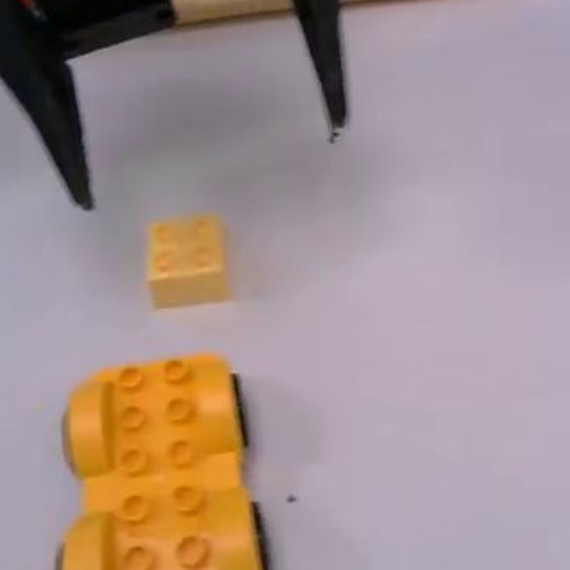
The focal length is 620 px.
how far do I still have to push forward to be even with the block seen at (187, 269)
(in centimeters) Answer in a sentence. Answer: The along-axis distance from the fingertips to the block seen at (187, 269) works out to 16.6 centimeters.
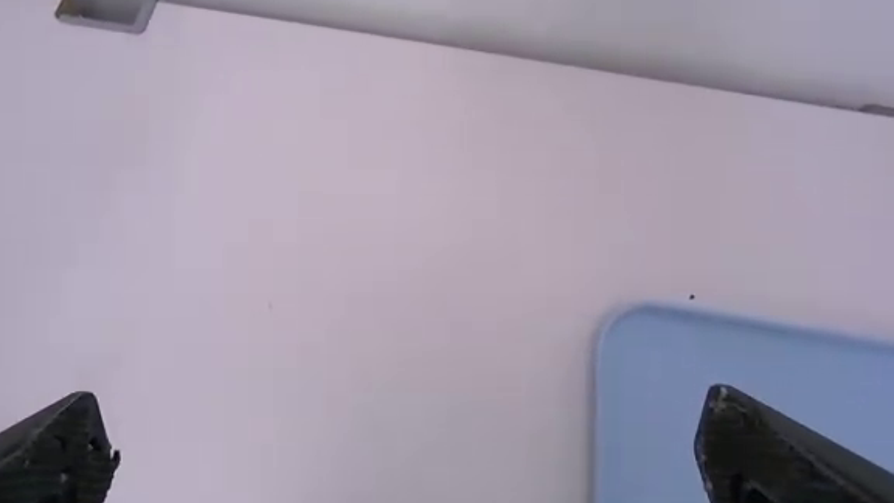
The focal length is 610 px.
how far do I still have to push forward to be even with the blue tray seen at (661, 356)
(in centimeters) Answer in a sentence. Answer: The along-axis distance from the fingertips to the blue tray seen at (661, 356) works out to 20.4 centimeters.
